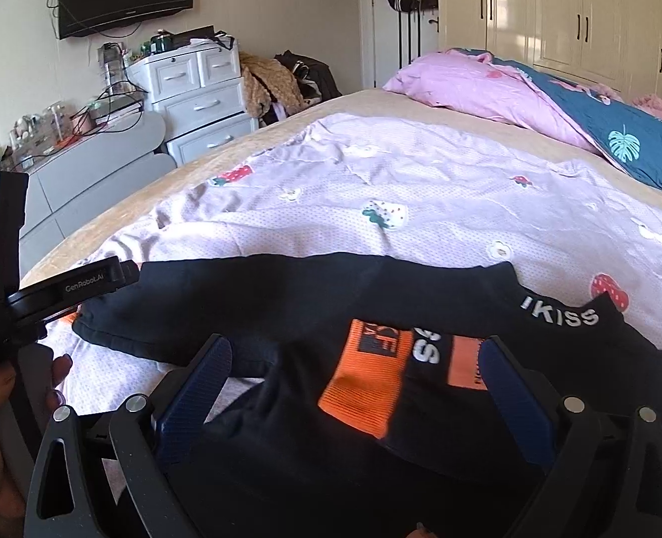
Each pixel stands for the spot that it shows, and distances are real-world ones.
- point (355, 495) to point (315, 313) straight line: 153 mm
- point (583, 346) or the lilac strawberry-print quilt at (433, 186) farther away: the lilac strawberry-print quilt at (433, 186)
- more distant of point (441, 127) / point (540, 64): point (540, 64)
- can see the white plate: no
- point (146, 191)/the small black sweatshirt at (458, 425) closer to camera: the small black sweatshirt at (458, 425)
